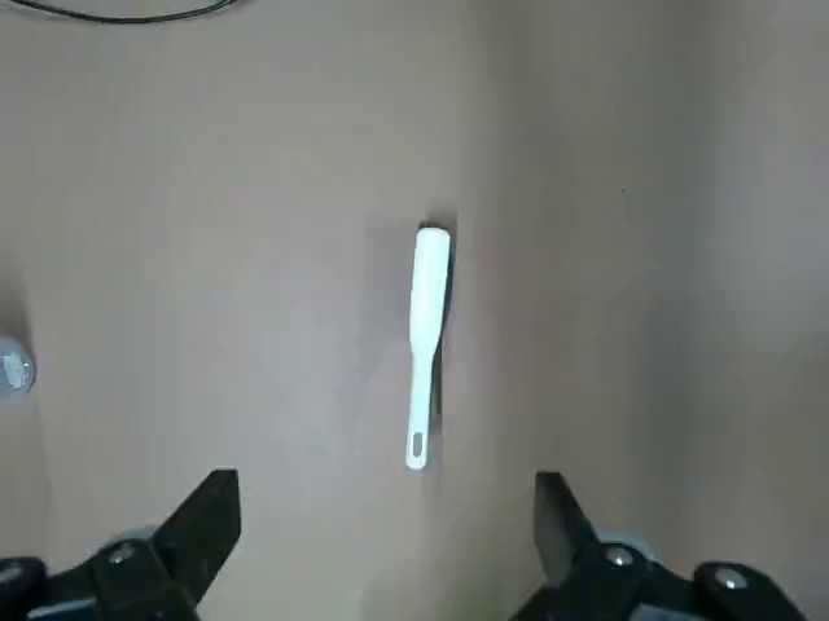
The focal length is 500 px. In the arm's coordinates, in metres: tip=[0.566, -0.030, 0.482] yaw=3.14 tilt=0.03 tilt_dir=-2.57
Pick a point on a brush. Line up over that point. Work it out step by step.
Brush: pixel (428, 335)
Spot straight below the gripper: (406, 316)
Gap right in the picture ≈ 0.025 m
Gap up in the picture ≈ -0.018 m
Picture right, in the arm's axes = (cos(yaw), sin(yaw)) = (cos(3.14), sin(3.14)) = (-1.000, 0.002)
Picture up, in the arm's axes = (-sin(yaw), cos(yaw)) = (-0.002, -1.000)
Move = gap right × picture right + gap up × picture up = 0.025 × (-1.000, 0.002) + (-0.018) × (-0.002, -1.000) = (-0.025, 0.018) m
New position = tip + move = (0.566, -0.030) + (-0.025, 0.018) = (0.541, -0.012) m
Length of the move = √((-0.025)² + 0.018²) = 0.031 m
Lined up already (within 0.02 m)? 0.031 ≥ 0.02, so no
